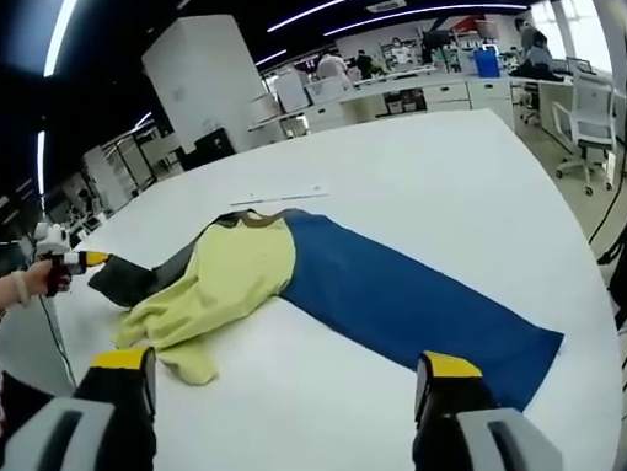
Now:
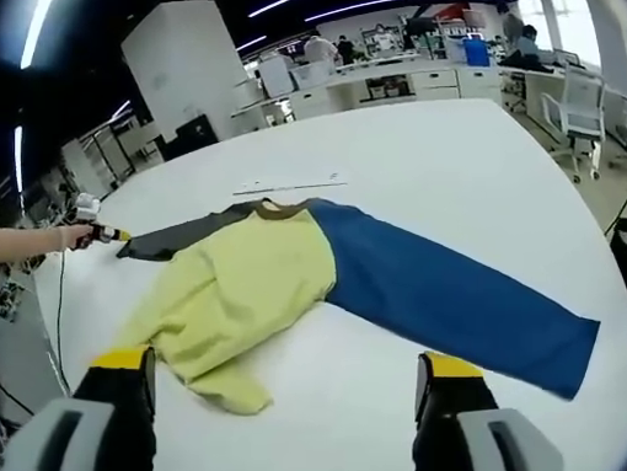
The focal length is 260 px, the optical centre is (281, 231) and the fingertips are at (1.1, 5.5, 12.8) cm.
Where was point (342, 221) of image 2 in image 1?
[311, 229]
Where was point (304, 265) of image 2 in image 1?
[267, 264]
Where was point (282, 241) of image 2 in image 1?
[254, 244]
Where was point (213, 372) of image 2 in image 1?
[176, 346]
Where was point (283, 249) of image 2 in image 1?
[254, 250]
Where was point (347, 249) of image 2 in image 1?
[309, 252]
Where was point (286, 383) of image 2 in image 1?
[235, 362]
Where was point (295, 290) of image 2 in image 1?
[254, 285]
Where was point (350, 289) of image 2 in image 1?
[305, 288]
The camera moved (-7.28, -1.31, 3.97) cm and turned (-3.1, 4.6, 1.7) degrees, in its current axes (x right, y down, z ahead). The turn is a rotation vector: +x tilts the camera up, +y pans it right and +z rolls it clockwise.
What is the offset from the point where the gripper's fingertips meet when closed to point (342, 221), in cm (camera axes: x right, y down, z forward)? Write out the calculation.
Same point in image 1: (311, 229)
Lens distortion: small
With the camera's turn undone = (311, 229) rotated by (3.1, -4.6, -1.7) degrees = (290, 214)
Parallax in x = 290 - 342 = -52 px
Pixels from centre = 290 - 281 = 9 px
Depth = (focal length * move right - pixels from centre * move ahead) / parallax = (260 * (-7.28) - 9 * 3.97) / (-52) = (-1892.8 - 35.73) / (-52) = -1928.53 / (-52) = 37.1 cm
Right of the camera = (x - centre x) * depth / focal length = (342 - 281) * 37.1 / 260 = 8.7 cm
Down from the camera = (y - centre y) * depth / focal length = (221 - 231) * 37.1 / 260 = -1.4 cm
Offset = (right, down, depth) - fingertips = (8.7, -1.4, 37.1) - (1.1, 5.5, 12.8) = (7.6, -6.9, 24.3) cm
Between the fingers? no
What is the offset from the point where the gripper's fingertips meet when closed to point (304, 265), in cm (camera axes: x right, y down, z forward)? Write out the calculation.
Same point in image 1: (267, 264)
Lens distortion: small
With the camera's turn undone = (267, 264) rotated by (3.1, -4.6, -1.7) degrees = (247, 251)
Parallax in x = 247 - 304 = -57 px
Pixels from centre = 247 - 281 = -34 px
Depth = (focal length * move right - pixels from centre * move ahead) / parallax = (260 * (-7.28) - (-34) * 3.97) / (-57) = (-1892.8 - (-134.98)) / (-57) = -1757.82 / (-57) = 30.8 cm
Right of the camera = (x - centre x) * depth / focal length = (304 - 281) * 30.8 / 260 = 2.7 cm
Down from the camera = (y - centre y) * depth / focal length = (265 - 231) * 30.8 / 260 = 4.0 cm
Offset = (right, down, depth) - fingertips = (2.7, 4.0, 30.8) - (1.1, 5.5, 12.8) = (1.6, -1.5, 18.0) cm
Between the fingers? no
